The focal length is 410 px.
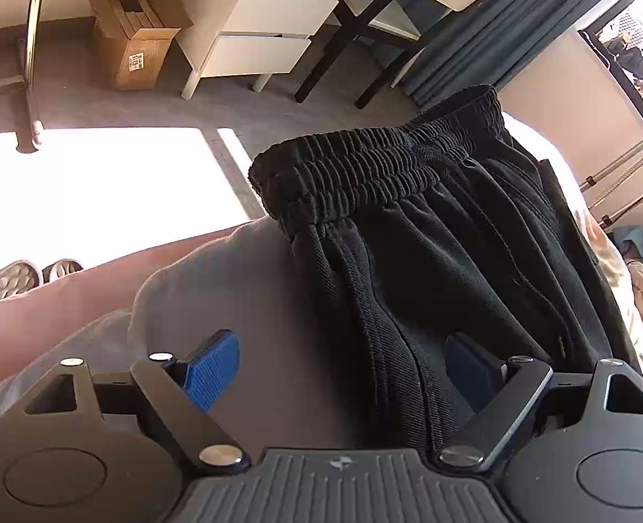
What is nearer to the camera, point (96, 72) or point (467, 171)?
point (467, 171)

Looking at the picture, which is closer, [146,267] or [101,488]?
[101,488]

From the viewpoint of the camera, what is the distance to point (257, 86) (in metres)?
1.266

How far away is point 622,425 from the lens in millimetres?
58

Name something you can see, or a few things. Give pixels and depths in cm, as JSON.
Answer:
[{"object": "cardboard box", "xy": [135, 30], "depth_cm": 85.1}, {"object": "elastic waistband", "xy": [383, 153], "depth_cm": 22.7}, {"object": "dark chair", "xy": [361, 17], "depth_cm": 108.6}, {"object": "grey cloth", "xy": [248, 301], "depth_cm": 19.3}]

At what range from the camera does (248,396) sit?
6.56 inches

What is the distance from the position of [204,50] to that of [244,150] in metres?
0.317

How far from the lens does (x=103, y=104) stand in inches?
36.65

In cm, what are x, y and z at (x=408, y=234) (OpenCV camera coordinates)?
(4.6, -1.4, 21.3)

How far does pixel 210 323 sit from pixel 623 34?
2140 millimetres

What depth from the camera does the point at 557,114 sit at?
1.487m

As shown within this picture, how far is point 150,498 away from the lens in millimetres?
50

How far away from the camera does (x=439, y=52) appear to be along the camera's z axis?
5.469 feet

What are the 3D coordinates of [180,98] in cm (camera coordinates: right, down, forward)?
(-42.5, -47.6, 109.0)

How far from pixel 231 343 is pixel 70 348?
0.278 ft

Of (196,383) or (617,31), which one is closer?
(196,383)

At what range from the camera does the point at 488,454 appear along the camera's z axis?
0.061m

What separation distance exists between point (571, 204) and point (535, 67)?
1325mm
